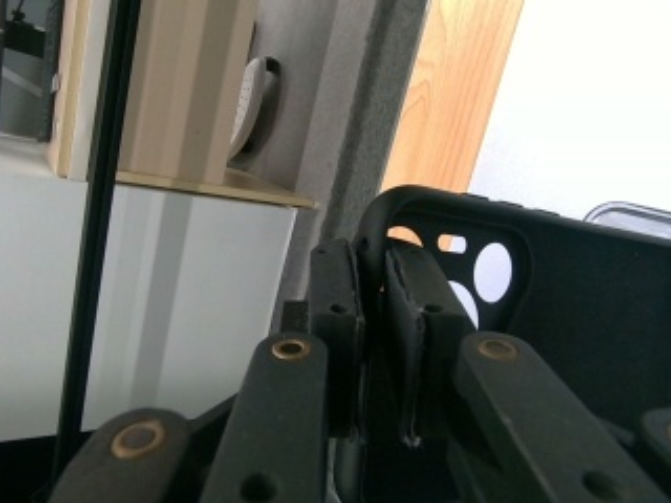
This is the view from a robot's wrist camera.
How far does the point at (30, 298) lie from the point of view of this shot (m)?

1.055 m

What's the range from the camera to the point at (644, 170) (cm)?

21.1 cm

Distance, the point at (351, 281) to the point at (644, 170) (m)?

0.187 m

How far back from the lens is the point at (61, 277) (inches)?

42.5 in

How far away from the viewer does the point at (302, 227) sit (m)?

1.467 m

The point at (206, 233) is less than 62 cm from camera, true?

no

